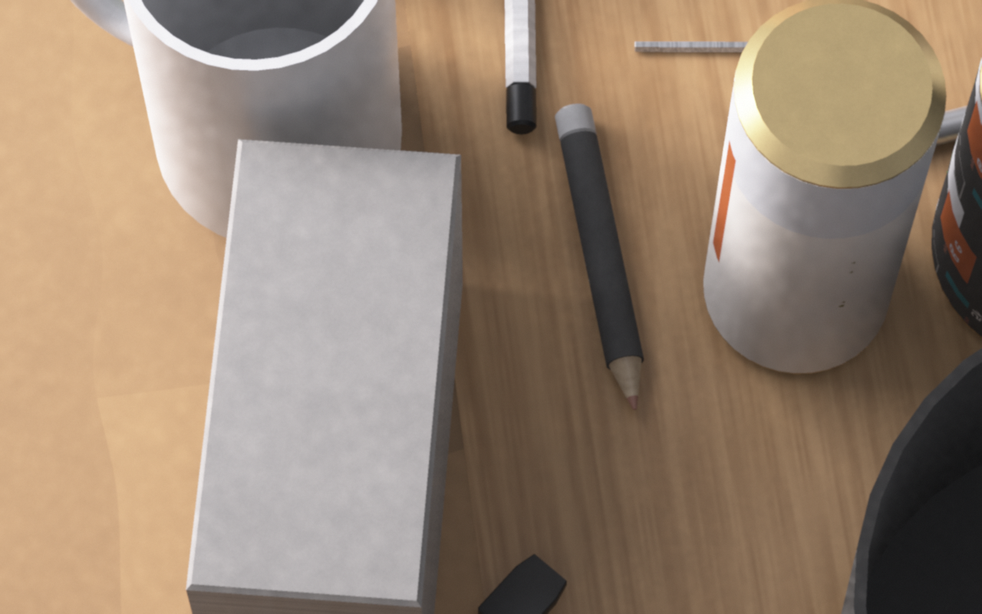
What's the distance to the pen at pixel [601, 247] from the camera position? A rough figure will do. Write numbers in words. ninety-five centimetres
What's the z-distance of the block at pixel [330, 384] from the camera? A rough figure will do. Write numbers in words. eighty-five centimetres
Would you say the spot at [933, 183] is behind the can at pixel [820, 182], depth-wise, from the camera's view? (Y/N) Y
